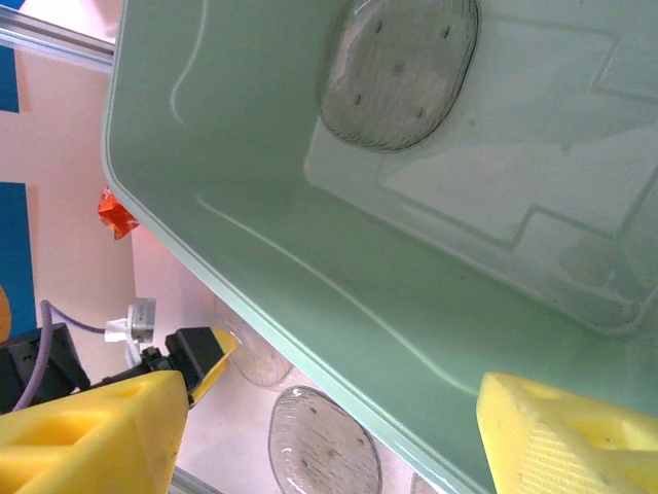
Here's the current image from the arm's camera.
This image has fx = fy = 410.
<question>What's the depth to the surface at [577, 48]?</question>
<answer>About 26.3 cm.</answer>
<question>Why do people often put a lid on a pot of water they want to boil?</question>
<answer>The lid keeps heat in, so the water boils sooner.</answer>
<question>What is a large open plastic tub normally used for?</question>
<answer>It is normally used for holding, storing or carrying things.</answer>
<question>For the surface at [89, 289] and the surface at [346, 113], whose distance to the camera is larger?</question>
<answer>The surface at [89, 289].</answer>
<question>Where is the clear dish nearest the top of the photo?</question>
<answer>inside the green bin</answer>
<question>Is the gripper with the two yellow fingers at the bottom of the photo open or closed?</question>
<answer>it is open</answer>
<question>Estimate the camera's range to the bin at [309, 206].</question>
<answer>About 34.5 cm.</answer>
